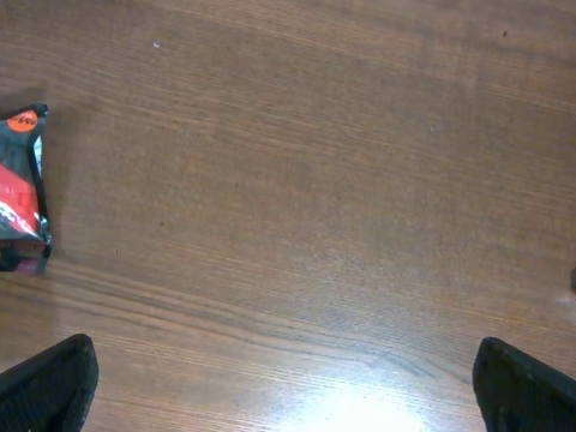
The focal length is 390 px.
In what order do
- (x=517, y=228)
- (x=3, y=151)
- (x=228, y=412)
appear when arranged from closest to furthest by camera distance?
(x=3, y=151)
(x=228, y=412)
(x=517, y=228)

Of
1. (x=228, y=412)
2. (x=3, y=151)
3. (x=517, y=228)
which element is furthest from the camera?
(x=517, y=228)

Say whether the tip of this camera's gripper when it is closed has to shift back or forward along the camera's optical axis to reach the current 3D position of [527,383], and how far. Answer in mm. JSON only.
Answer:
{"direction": "back", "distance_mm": 19}

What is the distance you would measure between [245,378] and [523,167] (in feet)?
1.08

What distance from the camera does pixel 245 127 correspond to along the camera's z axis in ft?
1.14

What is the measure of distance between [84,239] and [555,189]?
17.29 inches

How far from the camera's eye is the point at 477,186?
0.37m

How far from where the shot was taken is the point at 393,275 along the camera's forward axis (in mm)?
359

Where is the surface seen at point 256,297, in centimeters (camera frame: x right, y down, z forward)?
(-2.8, 7.2, 34.4)

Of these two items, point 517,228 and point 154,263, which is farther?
point 517,228

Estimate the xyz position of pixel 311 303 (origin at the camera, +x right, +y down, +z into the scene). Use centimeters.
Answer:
(2.1, 7.8, 35.0)

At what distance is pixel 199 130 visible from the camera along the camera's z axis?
34.2cm

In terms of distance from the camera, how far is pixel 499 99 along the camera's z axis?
37.5 cm

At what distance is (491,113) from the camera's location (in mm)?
374

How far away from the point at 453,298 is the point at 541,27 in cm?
28.0

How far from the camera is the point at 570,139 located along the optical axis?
383mm

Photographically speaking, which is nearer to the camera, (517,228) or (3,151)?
(3,151)

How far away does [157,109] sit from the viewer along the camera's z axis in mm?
338

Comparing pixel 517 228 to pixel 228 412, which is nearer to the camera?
pixel 228 412

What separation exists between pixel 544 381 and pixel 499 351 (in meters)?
0.01

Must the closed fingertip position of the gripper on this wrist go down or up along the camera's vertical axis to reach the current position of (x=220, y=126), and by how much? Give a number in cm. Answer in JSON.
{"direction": "up", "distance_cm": 11.4}

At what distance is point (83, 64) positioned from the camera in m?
0.33

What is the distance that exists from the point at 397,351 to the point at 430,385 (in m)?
0.05

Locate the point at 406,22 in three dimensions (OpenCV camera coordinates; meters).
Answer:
(0.111, -0.183, 0.366)

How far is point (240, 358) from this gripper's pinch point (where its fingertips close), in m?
0.27

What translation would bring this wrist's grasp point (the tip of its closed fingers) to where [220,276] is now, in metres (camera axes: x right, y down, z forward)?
(-0.058, 0.018, 0.246)

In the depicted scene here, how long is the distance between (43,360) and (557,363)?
44.4 cm
